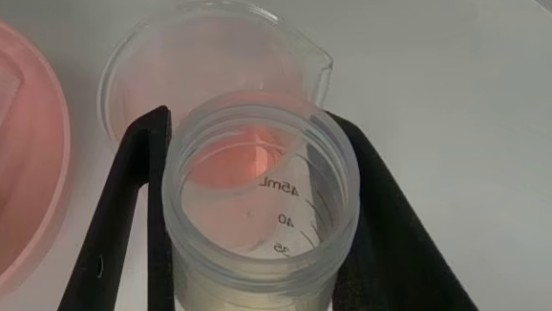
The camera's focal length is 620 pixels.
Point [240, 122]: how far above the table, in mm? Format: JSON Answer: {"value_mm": 207}
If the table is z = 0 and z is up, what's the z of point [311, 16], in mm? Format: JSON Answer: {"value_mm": 0}
